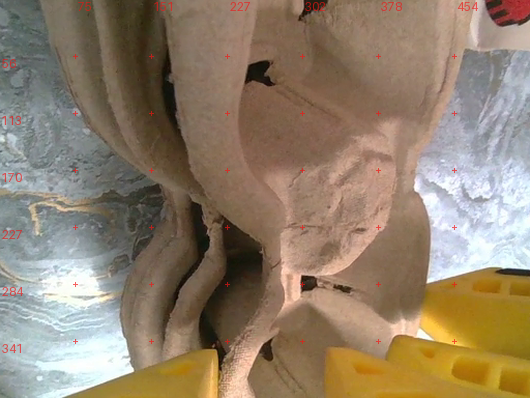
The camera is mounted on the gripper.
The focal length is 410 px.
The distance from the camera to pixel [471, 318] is 6.2 inches.
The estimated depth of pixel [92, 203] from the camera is 5.8 inches.
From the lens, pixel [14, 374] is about 6.0 inches away.
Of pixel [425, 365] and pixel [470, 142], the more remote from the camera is pixel [470, 142].
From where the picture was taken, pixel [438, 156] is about 9.4 inches away.
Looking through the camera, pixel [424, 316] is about 6.6 inches away.
